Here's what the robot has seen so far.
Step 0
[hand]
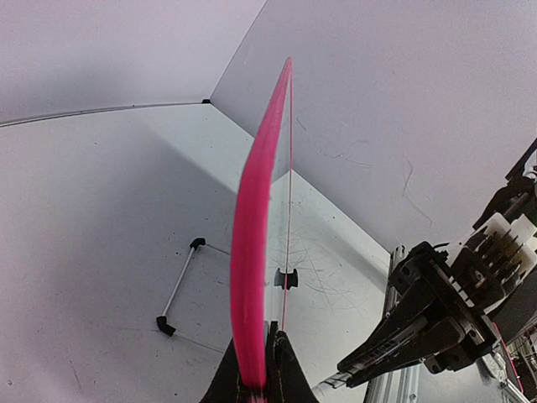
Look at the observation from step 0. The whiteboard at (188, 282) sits 13.8 in from the camera.
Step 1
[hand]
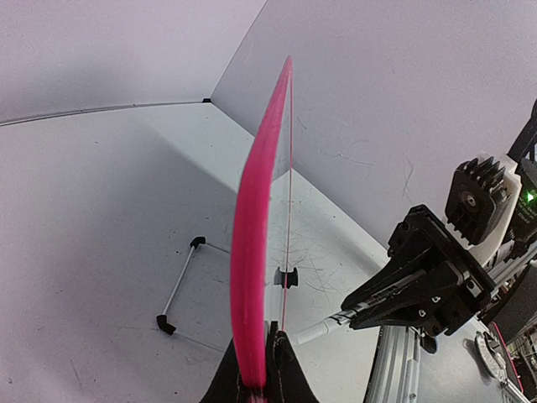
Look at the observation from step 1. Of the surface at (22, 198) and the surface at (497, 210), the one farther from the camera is the surface at (22, 198).
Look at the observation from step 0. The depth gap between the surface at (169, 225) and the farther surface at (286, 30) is 12.9 in.
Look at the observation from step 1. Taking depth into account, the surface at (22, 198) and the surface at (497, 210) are 18.7 in apart.
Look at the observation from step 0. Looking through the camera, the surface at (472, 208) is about 24.7 in away.
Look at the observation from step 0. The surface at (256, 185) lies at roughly 2.4 in from the camera.
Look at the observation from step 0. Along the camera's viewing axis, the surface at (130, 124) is 21.4 in out.
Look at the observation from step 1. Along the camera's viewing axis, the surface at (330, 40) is 27.0 in out.
